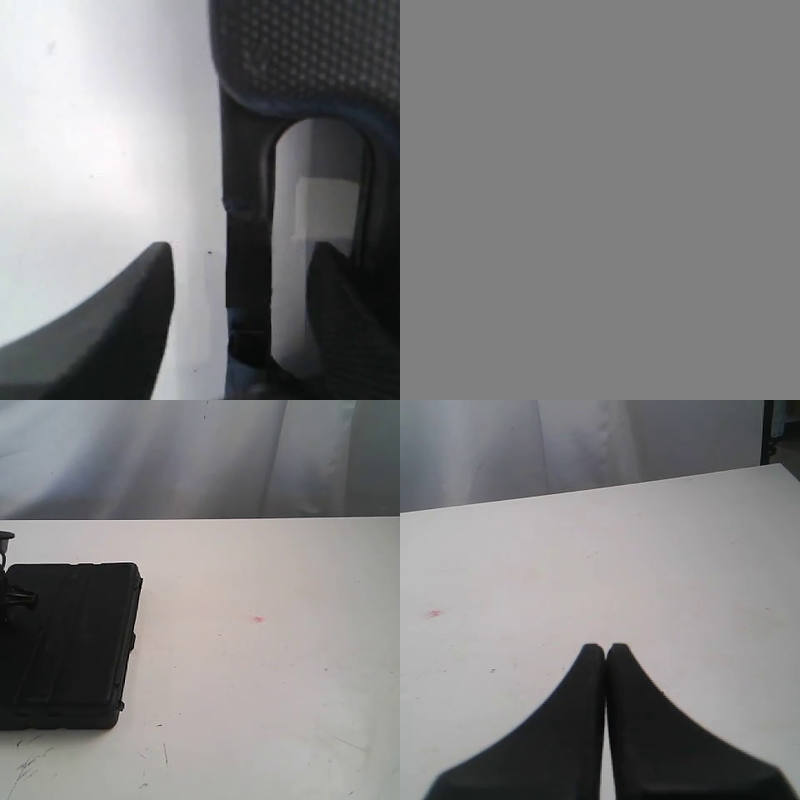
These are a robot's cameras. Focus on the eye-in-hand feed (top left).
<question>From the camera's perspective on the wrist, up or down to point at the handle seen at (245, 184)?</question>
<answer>Up, toward the handle seen at (245, 184).</answer>
